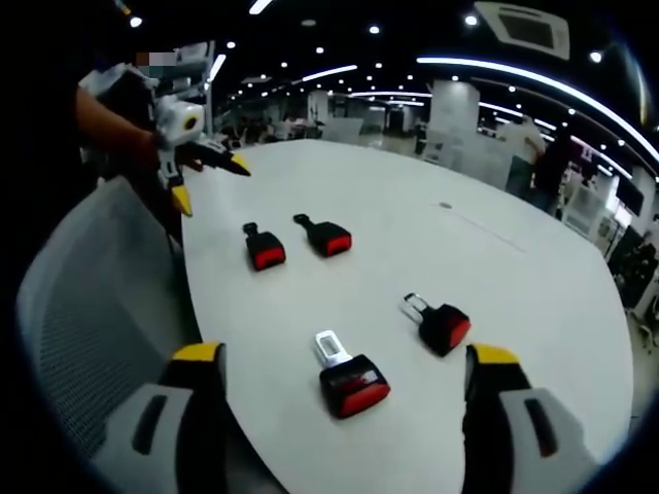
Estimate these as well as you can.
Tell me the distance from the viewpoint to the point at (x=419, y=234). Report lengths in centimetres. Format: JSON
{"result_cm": 39.6}

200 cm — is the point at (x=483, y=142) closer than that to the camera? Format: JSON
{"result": true}

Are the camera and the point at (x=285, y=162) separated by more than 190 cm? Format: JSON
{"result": false}

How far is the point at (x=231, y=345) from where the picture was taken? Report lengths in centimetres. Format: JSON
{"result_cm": 19.6}

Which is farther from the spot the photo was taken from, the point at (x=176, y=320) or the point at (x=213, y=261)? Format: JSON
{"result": "point at (x=213, y=261)"}

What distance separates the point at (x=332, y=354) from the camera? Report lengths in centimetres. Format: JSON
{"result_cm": 19.6}

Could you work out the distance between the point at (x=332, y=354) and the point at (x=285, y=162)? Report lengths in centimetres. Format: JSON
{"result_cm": 90.5}

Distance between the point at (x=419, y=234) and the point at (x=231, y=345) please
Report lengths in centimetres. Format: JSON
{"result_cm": 36.2}

